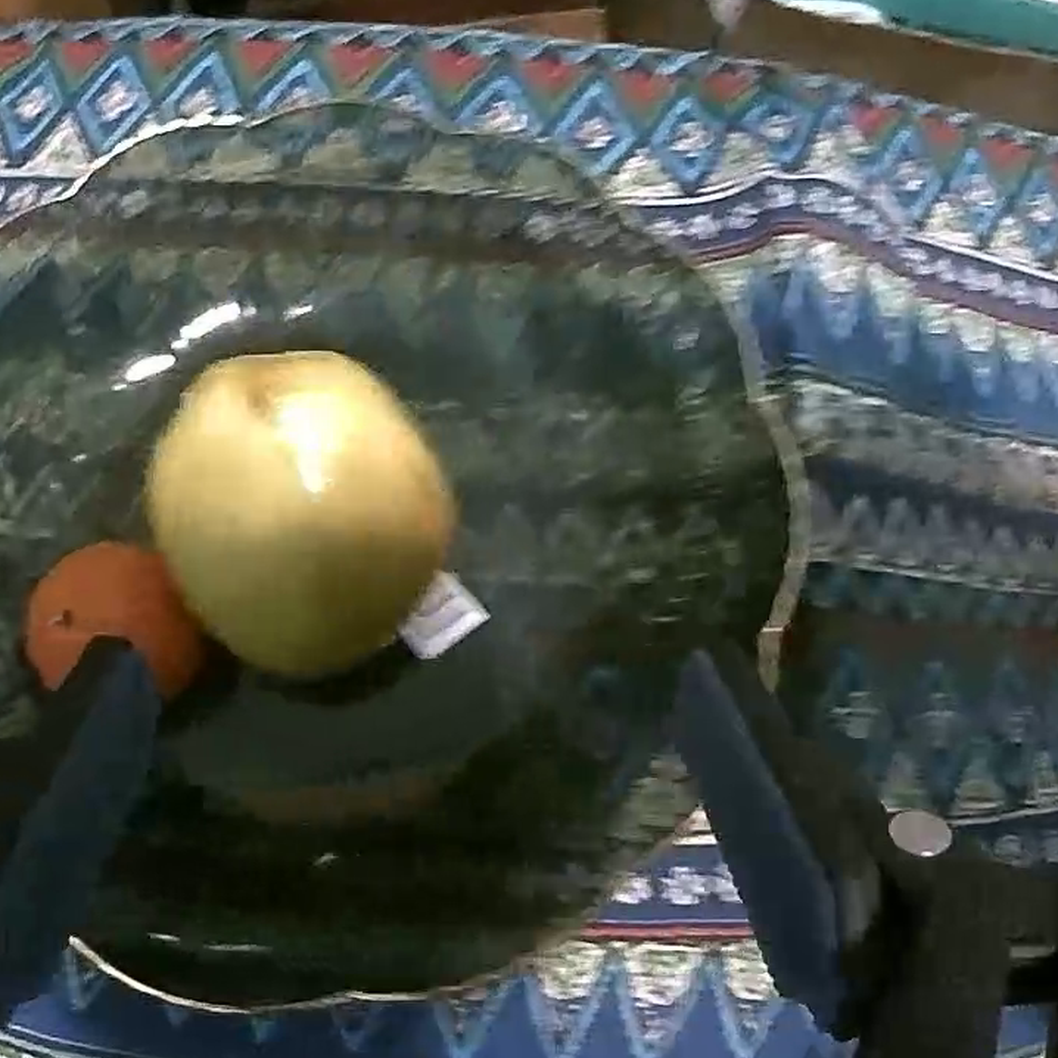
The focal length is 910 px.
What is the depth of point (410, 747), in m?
0.227
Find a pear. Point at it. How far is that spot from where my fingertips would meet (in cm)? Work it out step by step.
Where the fingertips would meet: pixel (407, 646), depth ≈ 13.1 cm
Pear: pixel (296, 491), depth ≈ 18.5 cm
Forward = object depth - fingertip depth = 18.5 - 13.1 = 5.4 cm
Right of the fingertips ≈ -2.3 cm
Down from the fingertips ≈ -1.8 cm
Distance = sqrt(forward^2 + right^2 + down^2) = sqrt(5.4^2 + (-2.3)^2 + (-1.8)^2) = 6.1 cm
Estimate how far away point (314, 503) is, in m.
0.186
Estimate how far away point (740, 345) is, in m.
0.224
